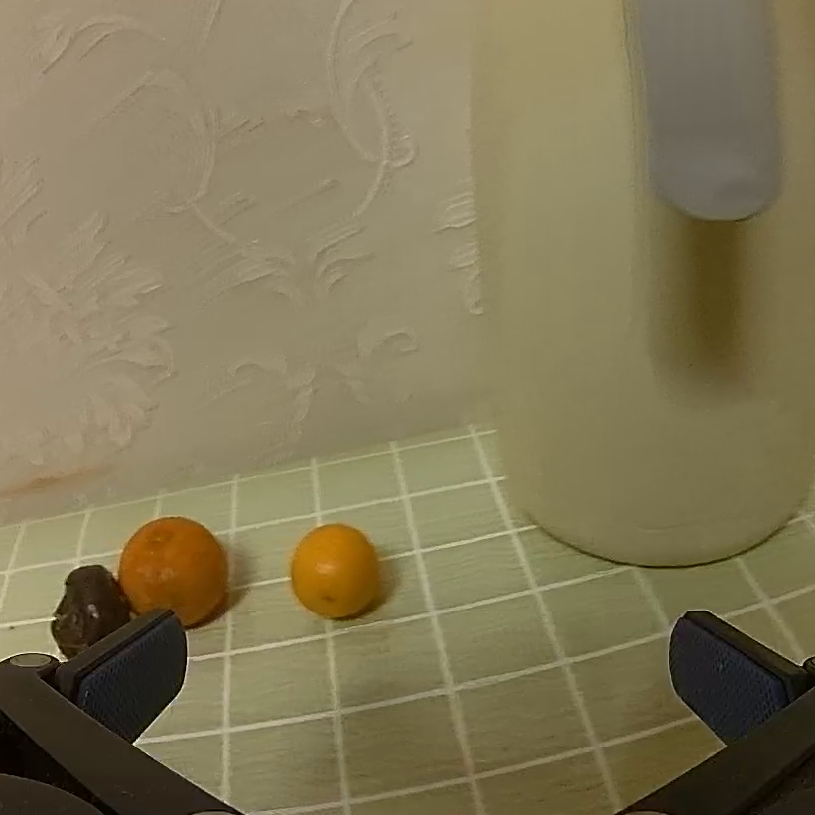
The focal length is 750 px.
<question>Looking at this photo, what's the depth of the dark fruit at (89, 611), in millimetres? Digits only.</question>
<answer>245</answer>
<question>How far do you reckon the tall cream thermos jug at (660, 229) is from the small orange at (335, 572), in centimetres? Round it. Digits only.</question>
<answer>15</answer>
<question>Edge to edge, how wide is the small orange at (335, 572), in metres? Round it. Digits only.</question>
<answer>0.03</answer>
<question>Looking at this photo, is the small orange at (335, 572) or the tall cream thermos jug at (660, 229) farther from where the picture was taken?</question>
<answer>small orange</answer>
